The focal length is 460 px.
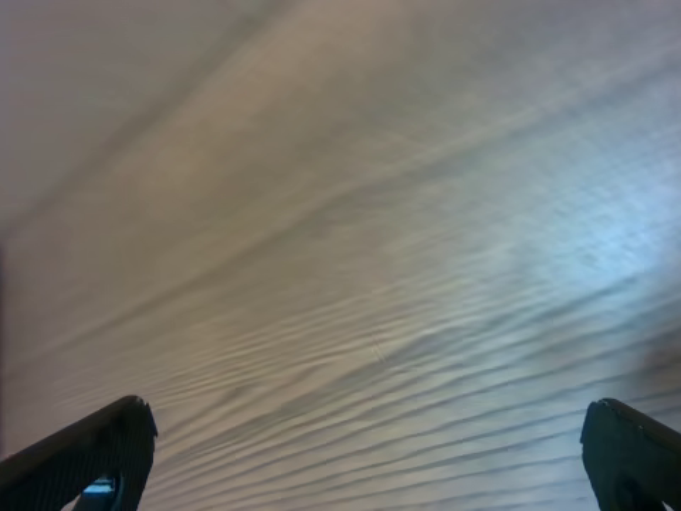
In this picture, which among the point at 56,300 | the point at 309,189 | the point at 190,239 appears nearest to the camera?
the point at 309,189

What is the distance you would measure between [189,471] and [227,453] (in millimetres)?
49

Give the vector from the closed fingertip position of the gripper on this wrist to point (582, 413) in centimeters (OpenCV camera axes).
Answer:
(11.1, 4.1, 11.8)

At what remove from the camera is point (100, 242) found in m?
0.46

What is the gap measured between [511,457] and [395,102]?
0.21m

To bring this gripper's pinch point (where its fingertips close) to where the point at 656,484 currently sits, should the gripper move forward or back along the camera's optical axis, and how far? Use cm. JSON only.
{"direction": "back", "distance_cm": 2.5}

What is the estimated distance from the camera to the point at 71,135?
425 millimetres

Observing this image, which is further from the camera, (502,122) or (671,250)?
(502,122)

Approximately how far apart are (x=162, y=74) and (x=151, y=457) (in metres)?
0.35

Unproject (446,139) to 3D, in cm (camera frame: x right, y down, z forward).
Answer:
(6.1, -6.6, 26.1)

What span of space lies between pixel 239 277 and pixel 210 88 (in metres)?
0.16

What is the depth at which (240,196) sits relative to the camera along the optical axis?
35.4cm

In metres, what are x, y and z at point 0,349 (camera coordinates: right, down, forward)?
(-0.410, 0.114, 0.578)

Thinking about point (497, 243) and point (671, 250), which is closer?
point (671, 250)

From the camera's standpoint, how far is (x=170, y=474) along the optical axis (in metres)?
0.38

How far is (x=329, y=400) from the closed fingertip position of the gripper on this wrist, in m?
0.21

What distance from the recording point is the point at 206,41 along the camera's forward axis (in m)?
0.35

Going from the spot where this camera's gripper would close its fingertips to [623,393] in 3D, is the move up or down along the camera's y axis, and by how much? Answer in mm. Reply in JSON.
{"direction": "down", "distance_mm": 29}

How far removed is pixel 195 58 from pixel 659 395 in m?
0.38

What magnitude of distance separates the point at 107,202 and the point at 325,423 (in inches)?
12.36

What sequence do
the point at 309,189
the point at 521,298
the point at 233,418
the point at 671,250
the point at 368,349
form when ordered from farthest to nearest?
1. the point at 233,418
2. the point at 309,189
3. the point at 368,349
4. the point at 521,298
5. the point at 671,250

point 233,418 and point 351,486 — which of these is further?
point 233,418

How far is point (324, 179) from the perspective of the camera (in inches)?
12.18

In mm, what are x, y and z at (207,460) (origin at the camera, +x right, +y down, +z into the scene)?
(-101, 158, 360)

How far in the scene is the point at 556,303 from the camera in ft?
0.73

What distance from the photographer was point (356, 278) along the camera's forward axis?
291mm

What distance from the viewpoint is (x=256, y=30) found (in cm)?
35.0
